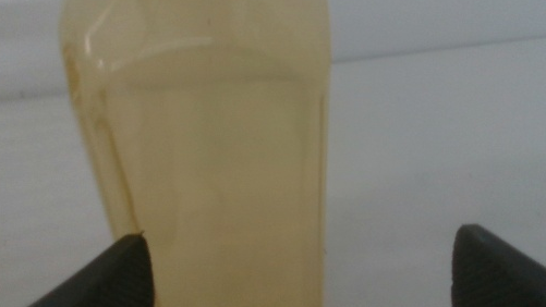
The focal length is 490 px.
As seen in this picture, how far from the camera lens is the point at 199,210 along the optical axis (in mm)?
255

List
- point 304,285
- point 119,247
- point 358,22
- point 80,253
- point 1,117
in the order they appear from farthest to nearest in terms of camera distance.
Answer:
point 358,22
point 1,117
point 80,253
point 304,285
point 119,247

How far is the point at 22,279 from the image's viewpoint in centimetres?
22.2

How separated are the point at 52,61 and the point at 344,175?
22.1cm

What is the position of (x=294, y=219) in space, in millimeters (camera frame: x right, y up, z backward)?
(11, -33, -245)

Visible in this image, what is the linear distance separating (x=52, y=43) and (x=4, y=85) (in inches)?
1.92

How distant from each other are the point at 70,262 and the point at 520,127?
26.1 cm

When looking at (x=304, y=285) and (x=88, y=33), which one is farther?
(x=88, y=33)

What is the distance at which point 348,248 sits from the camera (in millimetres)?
228

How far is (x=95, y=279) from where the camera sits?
0.308 ft

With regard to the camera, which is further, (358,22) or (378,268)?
(358,22)

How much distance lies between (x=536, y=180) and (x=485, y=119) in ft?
0.195

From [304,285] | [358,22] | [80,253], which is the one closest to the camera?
[304,285]

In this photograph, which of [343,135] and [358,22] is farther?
[358,22]

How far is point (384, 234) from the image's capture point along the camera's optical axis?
0.233 metres

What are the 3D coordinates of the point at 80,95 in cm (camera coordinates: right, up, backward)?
(-13.5, 4.1, -35.1)

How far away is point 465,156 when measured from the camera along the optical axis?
0.909 feet

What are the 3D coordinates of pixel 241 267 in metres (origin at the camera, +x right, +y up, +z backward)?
(-0.014, -0.051, -0.224)

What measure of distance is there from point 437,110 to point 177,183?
170 millimetres

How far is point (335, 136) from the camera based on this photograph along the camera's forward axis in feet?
0.978

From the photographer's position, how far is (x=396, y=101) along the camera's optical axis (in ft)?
1.069

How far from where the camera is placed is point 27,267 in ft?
0.746

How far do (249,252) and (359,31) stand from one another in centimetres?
21.0
